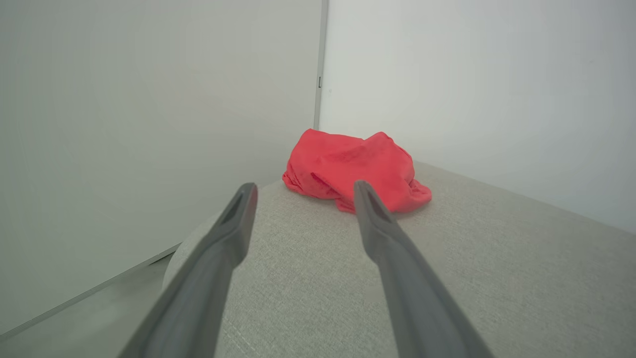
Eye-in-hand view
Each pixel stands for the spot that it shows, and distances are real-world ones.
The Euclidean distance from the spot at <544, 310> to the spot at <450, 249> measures 100 millimetres.
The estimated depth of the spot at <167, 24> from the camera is 452 millimetres.
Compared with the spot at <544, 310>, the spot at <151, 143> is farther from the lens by 274 millimetres.
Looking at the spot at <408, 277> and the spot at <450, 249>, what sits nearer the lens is the spot at <408, 277>.
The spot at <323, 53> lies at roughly 814 millimetres from the camera.
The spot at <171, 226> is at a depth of 590 millimetres.
